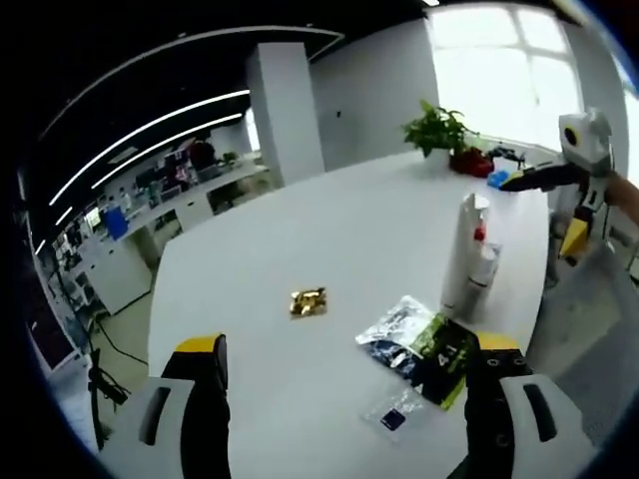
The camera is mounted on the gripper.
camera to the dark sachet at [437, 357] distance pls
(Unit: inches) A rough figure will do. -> around 9 inches
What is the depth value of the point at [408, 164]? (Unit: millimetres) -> around 1211 millimetres
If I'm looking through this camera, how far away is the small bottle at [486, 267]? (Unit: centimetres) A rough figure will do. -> around 21 centimetres
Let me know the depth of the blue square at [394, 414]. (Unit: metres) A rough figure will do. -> around 0.18 metres
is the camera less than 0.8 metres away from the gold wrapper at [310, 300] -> yes
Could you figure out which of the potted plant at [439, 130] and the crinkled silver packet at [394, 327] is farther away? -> the potted plant
